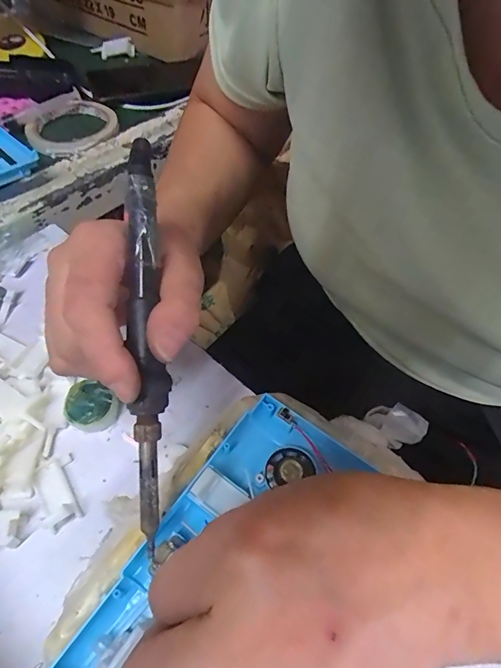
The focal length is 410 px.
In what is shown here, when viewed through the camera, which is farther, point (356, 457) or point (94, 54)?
point (94, 54)

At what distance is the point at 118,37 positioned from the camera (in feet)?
1.82

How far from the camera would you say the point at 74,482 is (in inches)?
10.02

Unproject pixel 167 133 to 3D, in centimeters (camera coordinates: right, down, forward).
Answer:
(-9.1, -22.1, 44.7)

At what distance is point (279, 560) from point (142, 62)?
0.64m

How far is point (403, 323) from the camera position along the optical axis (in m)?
0.26

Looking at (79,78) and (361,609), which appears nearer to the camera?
(361,609)

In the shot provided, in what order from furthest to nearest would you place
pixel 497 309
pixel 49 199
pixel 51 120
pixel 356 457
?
pixel 51 120 > pixel 49 199 > pixel 356 457 > pixel 497 309

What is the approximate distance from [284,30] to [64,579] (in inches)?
13.03

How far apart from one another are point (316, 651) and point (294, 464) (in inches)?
4.37

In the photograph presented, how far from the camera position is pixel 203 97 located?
363mm

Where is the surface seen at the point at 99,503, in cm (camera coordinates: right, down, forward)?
(-9.3, 10.4, 24.9)

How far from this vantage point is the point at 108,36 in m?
0.56

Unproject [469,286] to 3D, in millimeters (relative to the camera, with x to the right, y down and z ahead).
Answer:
(111, -24, 206)

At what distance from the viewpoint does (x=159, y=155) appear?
444mm

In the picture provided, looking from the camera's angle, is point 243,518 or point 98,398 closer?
point 243,518

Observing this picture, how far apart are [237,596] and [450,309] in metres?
0.18

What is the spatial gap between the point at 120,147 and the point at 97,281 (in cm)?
31.6

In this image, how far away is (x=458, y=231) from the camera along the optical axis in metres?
0.20

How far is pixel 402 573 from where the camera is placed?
134 millimetres

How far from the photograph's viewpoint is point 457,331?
232 millimetres

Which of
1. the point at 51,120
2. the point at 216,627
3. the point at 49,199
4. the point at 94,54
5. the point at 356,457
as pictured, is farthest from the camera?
the point at 94,54

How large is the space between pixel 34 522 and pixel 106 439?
0.06 metres
